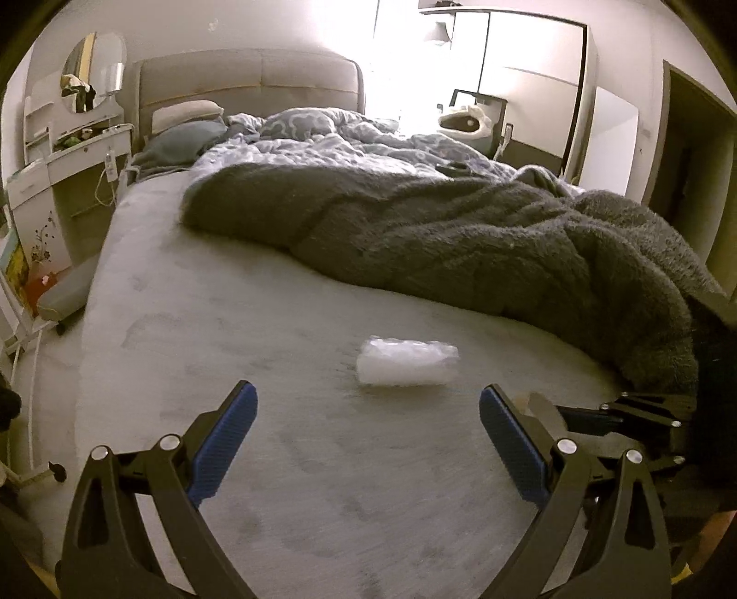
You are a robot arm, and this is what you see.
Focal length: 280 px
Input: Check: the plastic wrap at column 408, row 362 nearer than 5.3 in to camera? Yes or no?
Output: no
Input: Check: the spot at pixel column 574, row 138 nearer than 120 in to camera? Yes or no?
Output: yes
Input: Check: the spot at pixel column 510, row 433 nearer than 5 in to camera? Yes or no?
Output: yes
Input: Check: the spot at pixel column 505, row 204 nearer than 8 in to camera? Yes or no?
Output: no
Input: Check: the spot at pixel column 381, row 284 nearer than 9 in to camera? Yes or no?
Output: no
